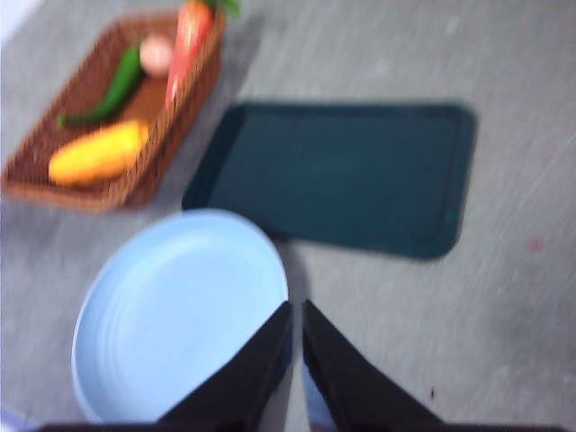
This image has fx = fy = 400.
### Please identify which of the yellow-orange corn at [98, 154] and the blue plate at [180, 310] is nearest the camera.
blue plate

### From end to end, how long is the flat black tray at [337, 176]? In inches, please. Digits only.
10.5

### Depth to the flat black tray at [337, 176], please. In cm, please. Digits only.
37.8

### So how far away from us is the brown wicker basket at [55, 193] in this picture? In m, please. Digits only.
0.401

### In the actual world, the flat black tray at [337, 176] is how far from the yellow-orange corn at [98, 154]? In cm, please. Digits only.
25.8

